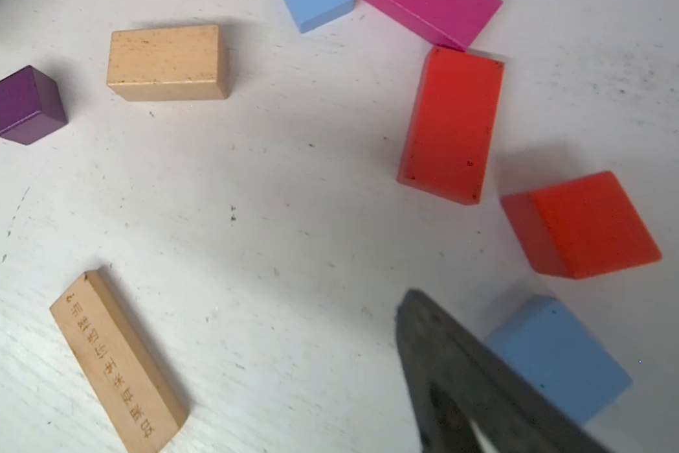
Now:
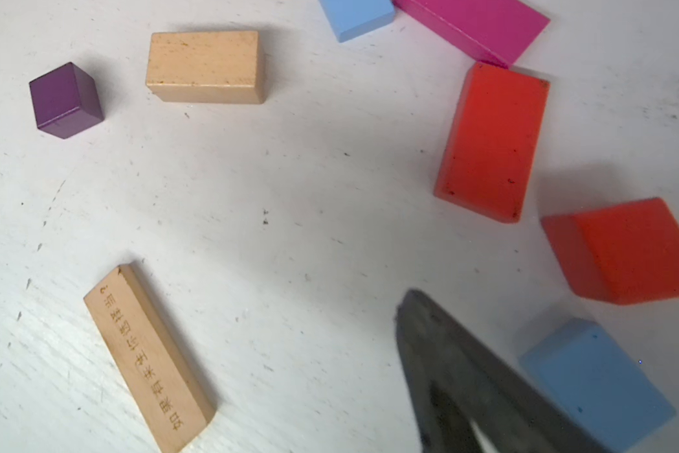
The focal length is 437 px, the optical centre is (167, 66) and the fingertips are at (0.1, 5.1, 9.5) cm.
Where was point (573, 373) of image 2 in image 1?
[536, 349]
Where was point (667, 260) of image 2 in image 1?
[619, 232]
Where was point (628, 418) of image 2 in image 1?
[587, 390]
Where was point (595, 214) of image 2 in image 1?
[551, 191]
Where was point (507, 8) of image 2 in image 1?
out of view
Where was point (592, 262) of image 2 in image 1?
[550, 239]
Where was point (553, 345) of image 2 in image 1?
[516, 323]
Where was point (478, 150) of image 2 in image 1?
[438, 134]
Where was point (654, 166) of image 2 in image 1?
[605, 141]
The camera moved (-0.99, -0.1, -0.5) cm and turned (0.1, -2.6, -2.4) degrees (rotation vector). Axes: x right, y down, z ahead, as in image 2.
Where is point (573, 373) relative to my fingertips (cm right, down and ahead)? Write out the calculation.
Match in image 1: (536, 349)
Lens distortion: small
Corrected for the turn = (536, 349) rotated by (-0.1, 2.6, 2.4) degrees = (559, 378)
Disparity in x = 559 - 573 = -14 px
Pixels from centre = 559 - 167 = 392 px
Depth = (focal length · move right - pixels from centre · move ahead) / disparity = (437 · (-0.99) - 392 · (-0.5)) / (-14) = (-432.63 - (-196)) / (-14) = -236.63 / (-14) = 16.9 cm
Right of the camera ≈ 15.8 cm
Down from the camera ≈ 11.1 cm
Offset = (right, down, depth) - fingertips = (15.8, 11.1, 16.9) - (0.1, 5.1, 9.5) = (15.7, 6.0, 7.4) cm
Between the fingers? no
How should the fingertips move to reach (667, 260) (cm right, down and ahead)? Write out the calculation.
Match in image 1: (619, 232)
Lens distortion: small, but non-square pixels can throw off triangulation
Depth ≈ 15.5 cm
Right of the camera ≈ 17.8 cm
Down from the camera ≈ 6.4 cm
Offset = (right, down, depth) - fingertips = (17.8, 6.4, 15.5) - (0.1, 5.1, 9.5) = (17.7, 1.3, 6.0) cm
Between the fingers? no
